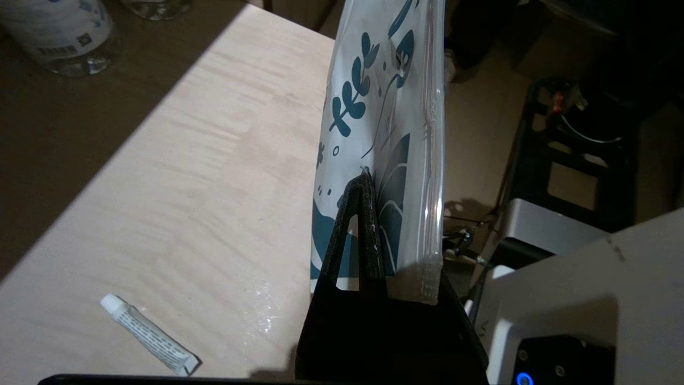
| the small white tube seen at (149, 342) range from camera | 8 in |
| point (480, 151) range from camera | 49 in |
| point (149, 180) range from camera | 10 in |
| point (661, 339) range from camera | 6 in |
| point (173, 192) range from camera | 10 in |
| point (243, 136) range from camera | 11 in |
